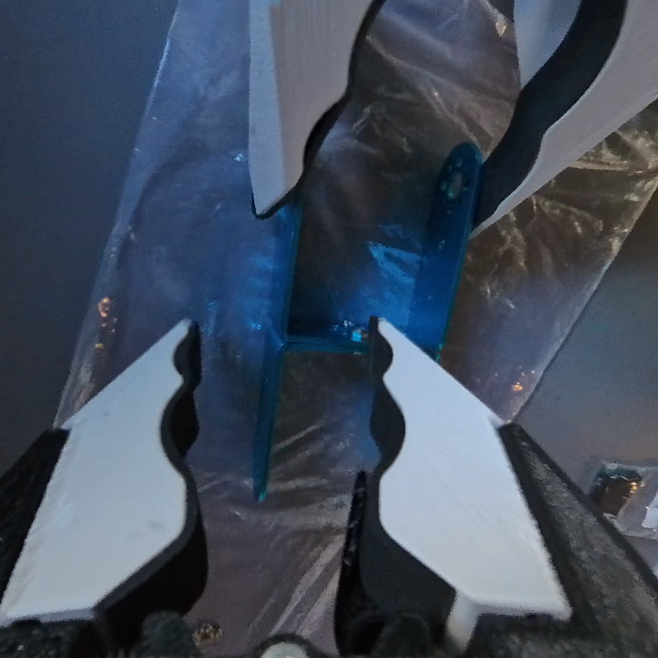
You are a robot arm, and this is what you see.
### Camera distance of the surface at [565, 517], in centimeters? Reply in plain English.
From where the picture was taken, the surface at [565, 517] is about 7.4 centimeters away.

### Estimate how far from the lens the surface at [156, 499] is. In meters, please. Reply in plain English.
In this image, the depth of the surface at [156, 499] is roughly 0.072 meters.

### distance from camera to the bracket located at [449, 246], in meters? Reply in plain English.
From where the picture was taken, the bracket located at [449, 246] is about 0.161 meters away.

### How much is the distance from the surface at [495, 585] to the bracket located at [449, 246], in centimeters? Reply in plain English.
A string stretched from the surface at [495, 585] to the bracket located at [449, 246] would measure 11.6 centimeters.

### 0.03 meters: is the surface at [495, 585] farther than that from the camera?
yes

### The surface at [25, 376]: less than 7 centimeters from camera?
no

